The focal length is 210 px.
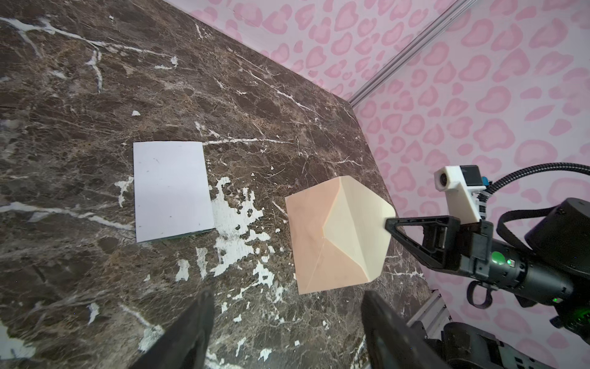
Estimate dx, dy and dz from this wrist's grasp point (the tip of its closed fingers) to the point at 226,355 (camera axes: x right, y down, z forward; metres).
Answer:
(-0.070, 0.135, 0.146)

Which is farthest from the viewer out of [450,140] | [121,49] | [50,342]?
[450,140]

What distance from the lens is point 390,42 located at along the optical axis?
710 millimetres

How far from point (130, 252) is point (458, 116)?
2.871 ft

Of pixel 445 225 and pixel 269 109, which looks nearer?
pixel 445 225

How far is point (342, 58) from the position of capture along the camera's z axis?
28.03 inches

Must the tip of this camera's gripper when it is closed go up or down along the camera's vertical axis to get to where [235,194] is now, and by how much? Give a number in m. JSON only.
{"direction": "up", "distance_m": 0.035}

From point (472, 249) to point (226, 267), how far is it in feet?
0.994

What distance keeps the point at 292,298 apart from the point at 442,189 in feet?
0.909

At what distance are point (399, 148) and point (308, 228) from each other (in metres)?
0.625

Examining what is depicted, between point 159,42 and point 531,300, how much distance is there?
0.664 meters

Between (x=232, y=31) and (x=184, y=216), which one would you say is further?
(x=232, y=31)

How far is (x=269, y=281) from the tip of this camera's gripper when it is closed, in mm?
235

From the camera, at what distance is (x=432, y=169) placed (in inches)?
27.51

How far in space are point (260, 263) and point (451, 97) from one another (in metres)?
0.771

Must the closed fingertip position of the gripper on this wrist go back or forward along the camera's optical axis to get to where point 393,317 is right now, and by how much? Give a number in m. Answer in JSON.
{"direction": "back", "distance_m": 0.020}

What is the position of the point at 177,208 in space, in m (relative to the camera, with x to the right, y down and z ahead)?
(-0.139, 0.029, 0.263)

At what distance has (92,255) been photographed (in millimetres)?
205

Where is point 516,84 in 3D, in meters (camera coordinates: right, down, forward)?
(0.627, -0.253, 0.563)

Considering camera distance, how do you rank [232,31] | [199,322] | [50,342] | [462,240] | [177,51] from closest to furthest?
[199,322]
[50,342]
[462,240]
[177,51]
[232,31]

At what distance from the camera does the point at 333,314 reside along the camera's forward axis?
36.0cm

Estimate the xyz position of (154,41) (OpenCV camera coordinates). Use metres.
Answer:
(-0.234, -0.234, 0.364)

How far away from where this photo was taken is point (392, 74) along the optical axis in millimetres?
800

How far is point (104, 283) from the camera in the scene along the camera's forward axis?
0.202 m

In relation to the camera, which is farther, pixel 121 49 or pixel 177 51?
pixel 177 51

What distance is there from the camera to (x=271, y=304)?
29.8 centimetres

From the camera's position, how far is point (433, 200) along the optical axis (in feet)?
2.275
